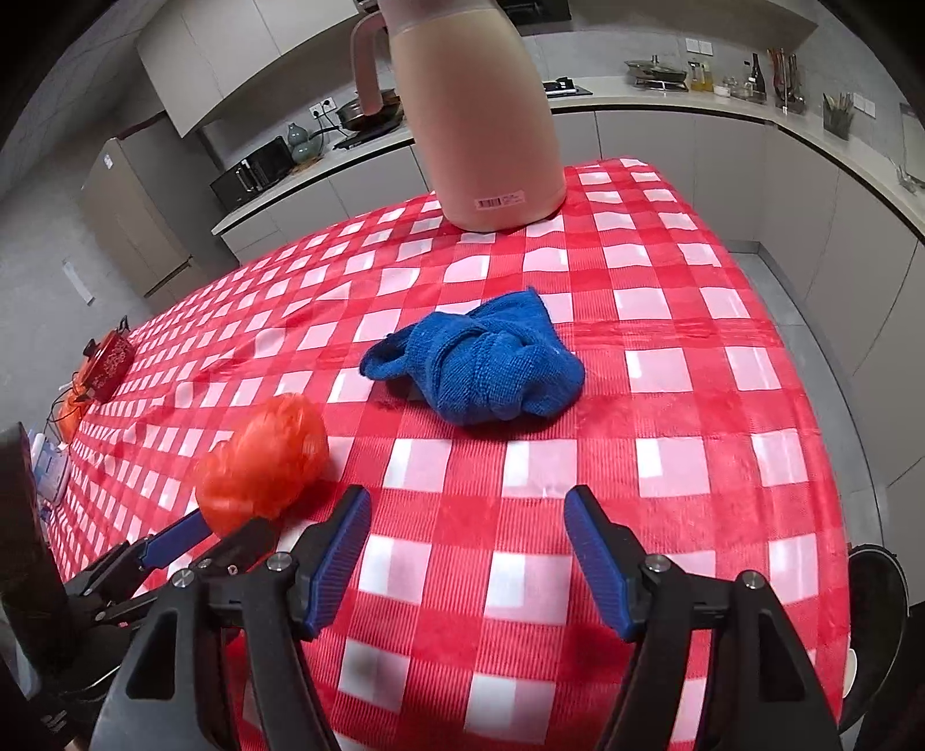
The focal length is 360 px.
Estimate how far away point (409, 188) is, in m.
1.387
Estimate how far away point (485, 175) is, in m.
0.250
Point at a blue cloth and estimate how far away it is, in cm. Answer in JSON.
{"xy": [486, 370], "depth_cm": 15.6}
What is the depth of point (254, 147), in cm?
157.9
